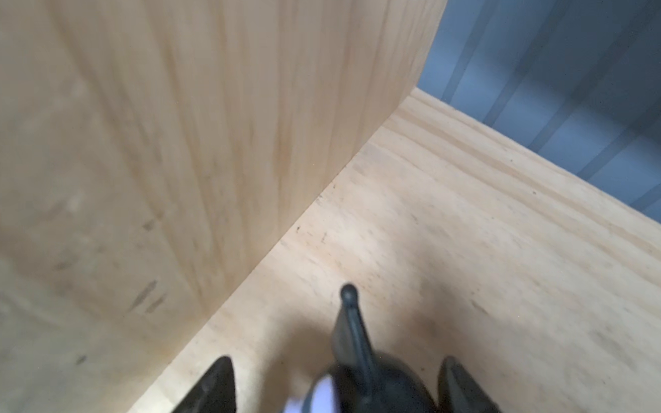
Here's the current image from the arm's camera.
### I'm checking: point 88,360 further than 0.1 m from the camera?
no

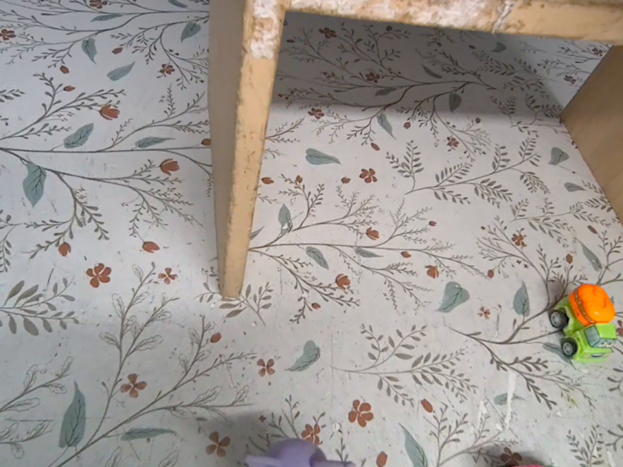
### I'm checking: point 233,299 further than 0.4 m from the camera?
no

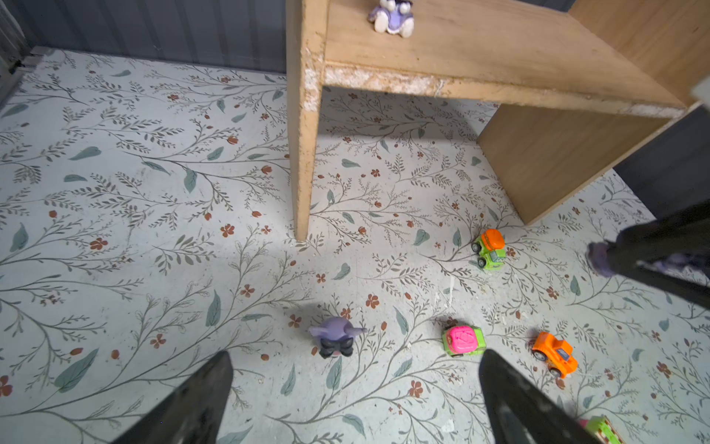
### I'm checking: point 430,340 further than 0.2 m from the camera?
yes

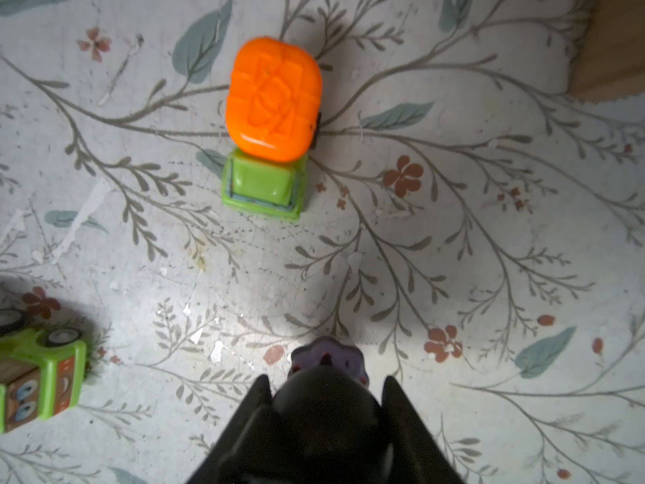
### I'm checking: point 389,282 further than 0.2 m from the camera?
no

